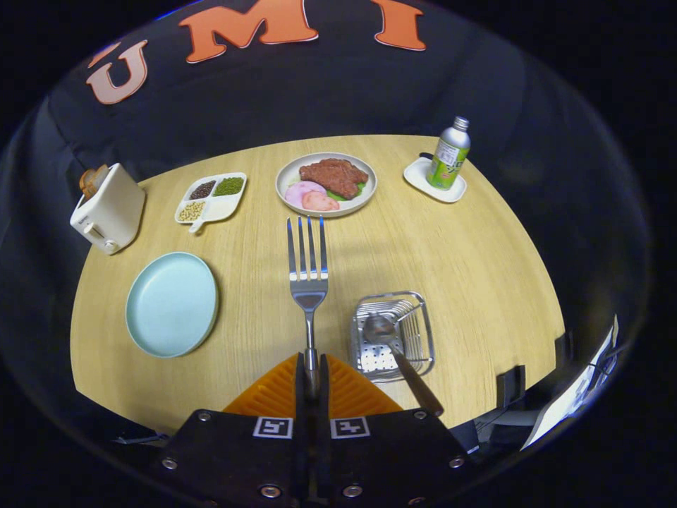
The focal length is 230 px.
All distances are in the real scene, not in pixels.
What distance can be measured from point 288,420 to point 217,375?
0.987 feet

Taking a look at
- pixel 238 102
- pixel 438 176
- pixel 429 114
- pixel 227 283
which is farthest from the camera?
pixel 429 114

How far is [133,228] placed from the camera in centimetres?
41.2

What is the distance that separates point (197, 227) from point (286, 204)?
193mm

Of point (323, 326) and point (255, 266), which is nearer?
point (323, 326)

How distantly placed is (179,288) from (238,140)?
0.586 metres

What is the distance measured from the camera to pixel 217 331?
311 millimetres

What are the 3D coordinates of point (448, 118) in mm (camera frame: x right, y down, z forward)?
(394, -533, 597)

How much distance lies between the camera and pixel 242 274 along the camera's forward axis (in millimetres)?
368

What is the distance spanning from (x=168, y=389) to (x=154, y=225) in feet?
1.465

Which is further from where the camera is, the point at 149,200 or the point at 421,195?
the point at 149,200

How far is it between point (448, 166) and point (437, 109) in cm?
39.1

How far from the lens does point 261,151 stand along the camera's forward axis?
0.604 metres

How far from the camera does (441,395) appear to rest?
25.3 centimetres

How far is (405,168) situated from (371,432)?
21.84 inches

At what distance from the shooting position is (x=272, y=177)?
1.699ft

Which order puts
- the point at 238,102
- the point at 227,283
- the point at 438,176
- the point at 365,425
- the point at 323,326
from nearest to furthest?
the point at 365,425 → the point at 323,326 → the point at 227,283 → the point at 438,176 → the point at 238,102

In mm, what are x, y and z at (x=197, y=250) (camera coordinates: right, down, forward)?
(-280, -10, 399)

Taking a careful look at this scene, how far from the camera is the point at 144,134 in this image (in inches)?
18.83

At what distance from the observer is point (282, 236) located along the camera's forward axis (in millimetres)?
412

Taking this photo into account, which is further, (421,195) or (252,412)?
(421,195)

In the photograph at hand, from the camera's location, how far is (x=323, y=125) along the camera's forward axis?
62.4cm

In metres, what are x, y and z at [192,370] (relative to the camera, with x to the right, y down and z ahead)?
(-0.228, 0.214, 0.269)
